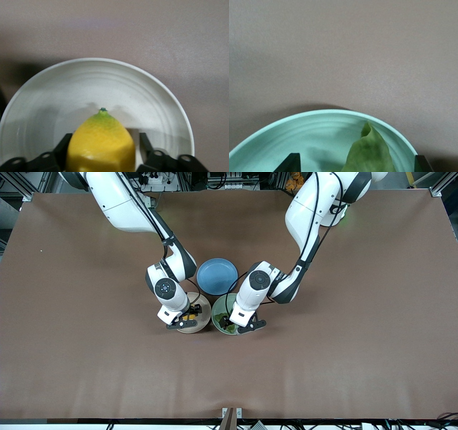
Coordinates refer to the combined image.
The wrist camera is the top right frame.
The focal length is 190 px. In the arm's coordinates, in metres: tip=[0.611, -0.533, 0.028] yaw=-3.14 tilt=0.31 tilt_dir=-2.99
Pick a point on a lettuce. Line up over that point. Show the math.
Lettuce: pixel (364, 169)
Going straight down, the gripper lands at: (357, 163)
Offset right in the picture ≈ 0.006 m
Offset up in the picture ≈ -0.007 m
Picture right, in the arm's axes = (cos(yaw), sin(yaw)) = (cos(-3.14), sin(-3.14)) = (-1.000, -0.002)
Picture up, in the arm's axes = (-sin(yaw), cos(yaw)) = (0.002, -1.000)
Move = offset right × picture right + offset up × picture up = 0.006 × (-1.000, -0.002) + (-0.007) × (0.002, -1.000) = (-0.006, 0.007) m
Target = tip + move = (0.611, -0.533) + (-0.006, 0.007) = (0.605, -0.526) m
Distance to move = √((-0.006)² + 0.007²) = 0.009 m
Lined up before moving (within 0.02 m)? 0.009 < 0.02, so yes
